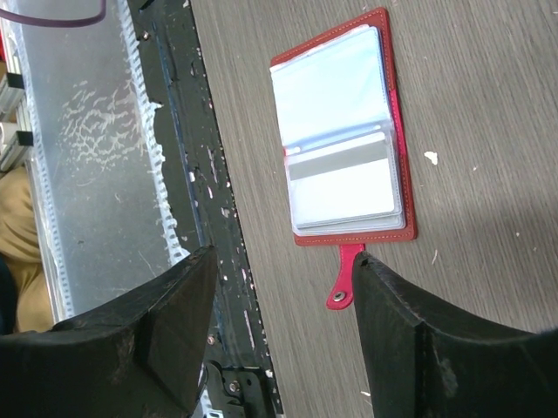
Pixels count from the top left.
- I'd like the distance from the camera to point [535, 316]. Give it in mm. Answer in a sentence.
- Point [535, 316] sits about 207 mm away.
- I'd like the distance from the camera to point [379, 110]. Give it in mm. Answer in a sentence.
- Point [379, 110] sits about 251 mm away.
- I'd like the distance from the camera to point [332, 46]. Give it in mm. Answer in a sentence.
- Point [332, 46] sits about 273 mm away.
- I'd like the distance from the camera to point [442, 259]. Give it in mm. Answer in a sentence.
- Point [442, 259] sits about 239 mm away.
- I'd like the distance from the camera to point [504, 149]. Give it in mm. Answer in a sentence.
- Point [504, 149] sits about 212 mm away.
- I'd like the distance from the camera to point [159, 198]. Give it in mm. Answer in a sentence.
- Point [159, 198] sits about 449 mm away.
